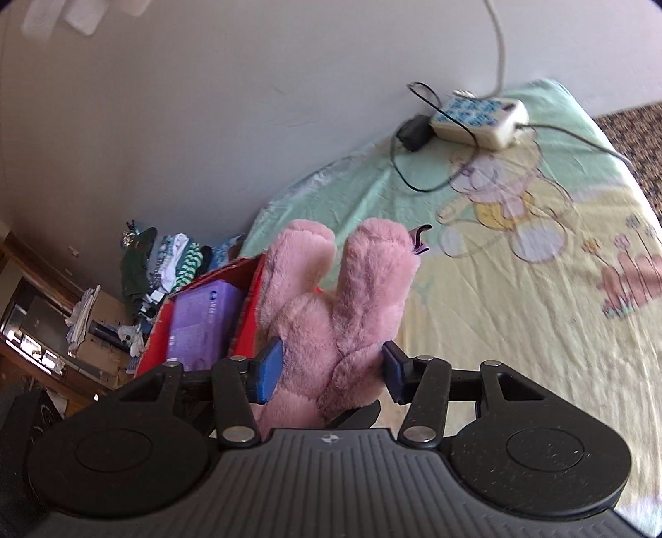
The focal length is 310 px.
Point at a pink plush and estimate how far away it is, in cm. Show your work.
Position in the image: (332, 337)
Opposite edges: (256, 314), (388, 340)
Size in pixels = sqrt((388 - 256)^2 + (340 - 314)^2) = 135 px
Actual size ≈ 6.4 cm
Depth = focal length * actual size / size in pixels = 310 * 6.4 / 135 = 14.7 cm
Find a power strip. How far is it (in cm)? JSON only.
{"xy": [492, 118], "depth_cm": 31.8}
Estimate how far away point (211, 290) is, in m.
0.325
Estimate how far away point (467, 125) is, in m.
0.346
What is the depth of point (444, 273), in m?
0.299
